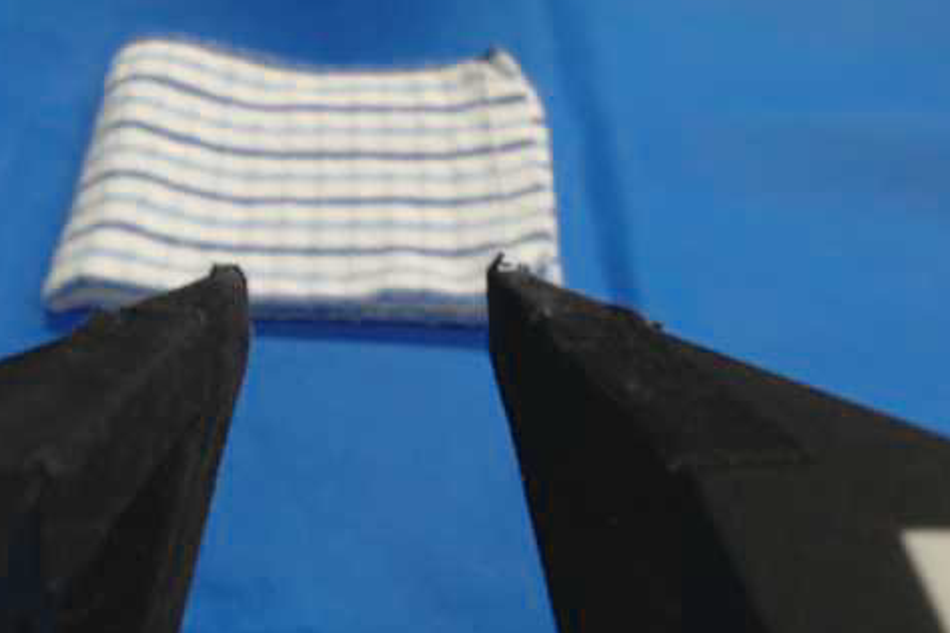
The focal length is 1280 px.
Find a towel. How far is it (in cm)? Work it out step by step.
Pixel: (363, 191)
Edges: (80, 174), (551, 189)
Span in pixels = √((551 − 80)² + (189 − 174)²) = 471 px
True span ≈ 17.7 cm
Distance = focal length × true span ÷ span in pixels = 1280 × 17.7 ÷ 471 = 48.1 cm
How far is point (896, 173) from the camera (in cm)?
51.0
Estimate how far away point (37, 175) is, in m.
0.50
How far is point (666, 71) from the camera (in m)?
0.56
